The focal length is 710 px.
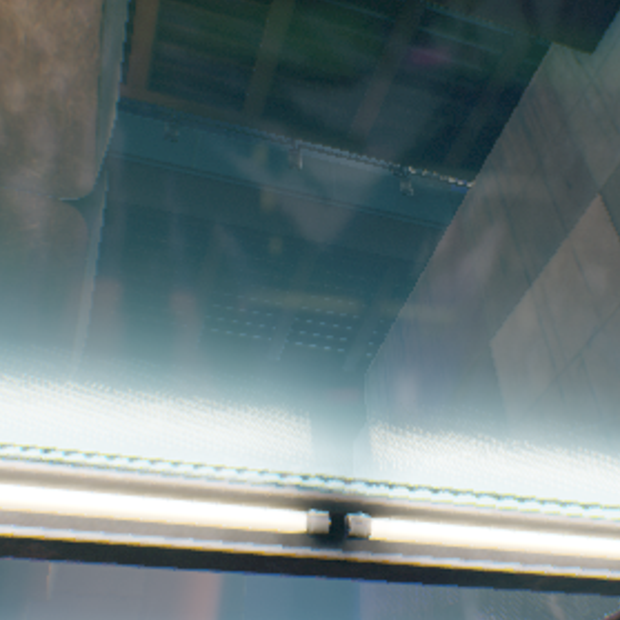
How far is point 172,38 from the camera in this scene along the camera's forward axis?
420 inches

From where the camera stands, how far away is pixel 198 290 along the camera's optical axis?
14.3m

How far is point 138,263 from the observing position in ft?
46.2

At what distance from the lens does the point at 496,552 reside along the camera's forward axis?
3.08 meters

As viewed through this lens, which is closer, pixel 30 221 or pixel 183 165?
pixel 30 221

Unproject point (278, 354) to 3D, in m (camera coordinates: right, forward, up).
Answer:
(-0.58, 15.69, -0.88)

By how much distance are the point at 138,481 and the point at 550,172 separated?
808 cm

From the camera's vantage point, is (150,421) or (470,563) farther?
(150,421)

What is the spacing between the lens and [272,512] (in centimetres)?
286

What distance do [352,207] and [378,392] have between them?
388 cm

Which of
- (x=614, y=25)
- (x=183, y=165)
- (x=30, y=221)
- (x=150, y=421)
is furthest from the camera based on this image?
(x=150, y=421)

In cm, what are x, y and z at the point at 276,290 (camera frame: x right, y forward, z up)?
(-60, 1469, 48)

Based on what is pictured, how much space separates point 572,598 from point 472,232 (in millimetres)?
5926

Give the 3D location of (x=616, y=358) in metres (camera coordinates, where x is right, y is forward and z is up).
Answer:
(3.33, 7.42, -0.50)

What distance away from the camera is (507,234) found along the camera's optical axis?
1033 centimetres

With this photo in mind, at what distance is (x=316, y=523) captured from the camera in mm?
2878

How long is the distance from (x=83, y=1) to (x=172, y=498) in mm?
6420

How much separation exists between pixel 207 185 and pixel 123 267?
240cm

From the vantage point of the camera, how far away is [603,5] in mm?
8248

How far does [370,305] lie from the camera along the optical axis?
15.1 m

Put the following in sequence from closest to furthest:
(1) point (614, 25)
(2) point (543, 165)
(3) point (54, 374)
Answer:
(1) point (614, 25)
(2) point (543, 165)
(3) point (54, 374)

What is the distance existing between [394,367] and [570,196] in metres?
6.27

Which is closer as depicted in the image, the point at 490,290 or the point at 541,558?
the point at 541,558
